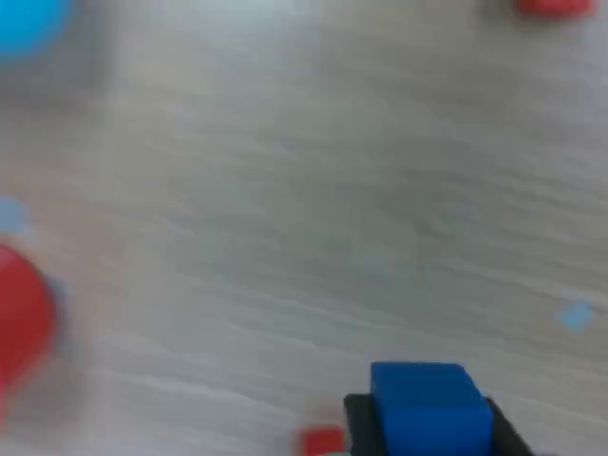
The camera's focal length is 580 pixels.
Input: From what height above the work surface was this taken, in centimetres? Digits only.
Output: 28.3
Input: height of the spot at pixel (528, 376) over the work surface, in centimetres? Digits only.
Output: 0.0
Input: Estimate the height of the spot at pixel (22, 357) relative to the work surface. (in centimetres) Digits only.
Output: 3.4
